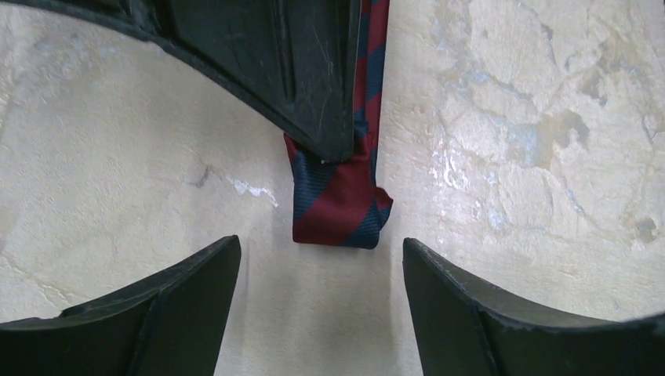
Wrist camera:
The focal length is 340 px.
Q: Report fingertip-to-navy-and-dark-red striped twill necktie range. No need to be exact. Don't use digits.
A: Twenty millimetres.
